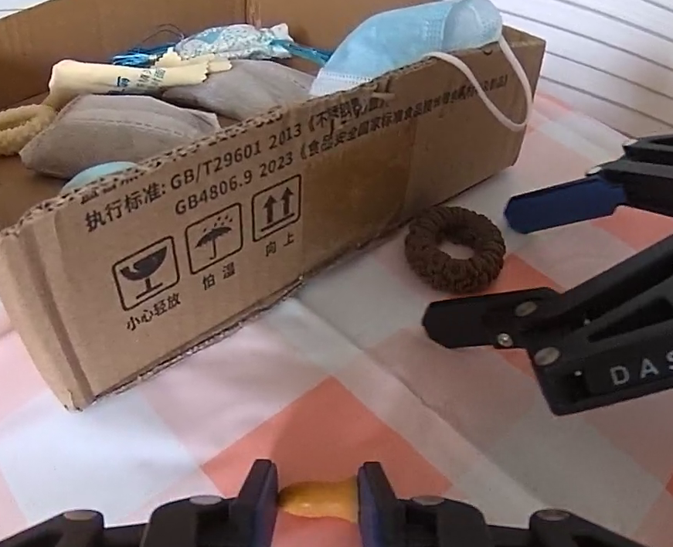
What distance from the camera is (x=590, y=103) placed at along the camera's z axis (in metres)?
0.462

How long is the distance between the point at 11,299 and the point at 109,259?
0.029 metres

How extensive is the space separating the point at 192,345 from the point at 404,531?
120 mm

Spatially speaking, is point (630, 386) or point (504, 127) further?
point (504, 127)

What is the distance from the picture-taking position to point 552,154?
32.4cm

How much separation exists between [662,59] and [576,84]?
0.083 metres

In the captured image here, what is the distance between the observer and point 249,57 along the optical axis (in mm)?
341

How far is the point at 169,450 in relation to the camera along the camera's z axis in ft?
0.559

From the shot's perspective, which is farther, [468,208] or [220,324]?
[468,208]

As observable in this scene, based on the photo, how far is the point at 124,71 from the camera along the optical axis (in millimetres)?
267

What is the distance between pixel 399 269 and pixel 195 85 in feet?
0.485

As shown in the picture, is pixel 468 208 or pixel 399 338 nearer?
pixel 399 338

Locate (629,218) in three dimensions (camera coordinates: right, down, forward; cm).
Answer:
(15.8, -3.3, 28.3)

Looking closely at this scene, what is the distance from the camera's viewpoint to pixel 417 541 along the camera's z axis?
0.305ft

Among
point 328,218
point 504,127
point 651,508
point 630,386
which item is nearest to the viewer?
point 630,386

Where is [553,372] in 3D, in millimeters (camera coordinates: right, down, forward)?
(58, 25, 144)

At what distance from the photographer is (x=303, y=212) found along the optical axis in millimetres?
199

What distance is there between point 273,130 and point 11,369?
127mm

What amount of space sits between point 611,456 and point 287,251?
13.7 centimetres

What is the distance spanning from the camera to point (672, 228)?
0.924 ft

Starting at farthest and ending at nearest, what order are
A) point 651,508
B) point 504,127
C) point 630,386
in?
point 504,127 → point 651,508 → point 630,386

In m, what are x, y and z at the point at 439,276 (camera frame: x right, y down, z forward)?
(0.041, 0.001, 0.228)

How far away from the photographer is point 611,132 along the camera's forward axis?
362 mm
